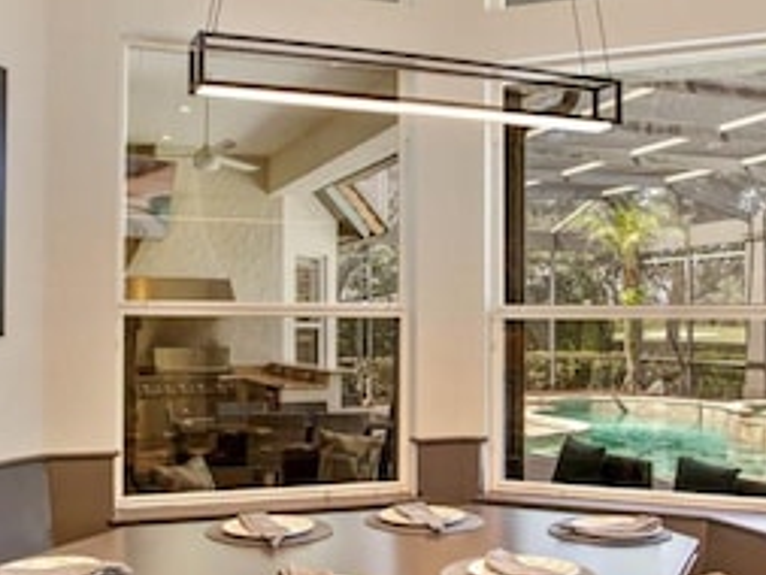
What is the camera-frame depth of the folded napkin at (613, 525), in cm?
273.8
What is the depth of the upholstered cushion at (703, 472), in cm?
360.4
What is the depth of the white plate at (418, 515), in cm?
287.3
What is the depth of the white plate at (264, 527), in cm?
270.1
